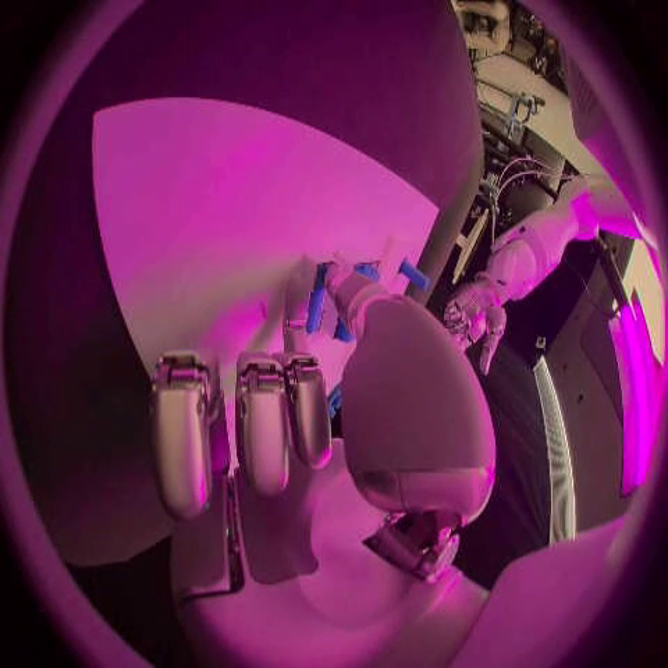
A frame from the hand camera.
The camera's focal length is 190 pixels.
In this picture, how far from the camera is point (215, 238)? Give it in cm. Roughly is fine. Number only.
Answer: 8
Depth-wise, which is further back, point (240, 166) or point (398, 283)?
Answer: point (398, 283)
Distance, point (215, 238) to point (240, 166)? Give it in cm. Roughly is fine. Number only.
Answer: 3
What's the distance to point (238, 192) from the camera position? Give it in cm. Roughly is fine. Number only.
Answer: 8
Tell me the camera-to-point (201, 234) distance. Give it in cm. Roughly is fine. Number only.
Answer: 7
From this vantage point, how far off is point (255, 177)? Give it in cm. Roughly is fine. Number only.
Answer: 8
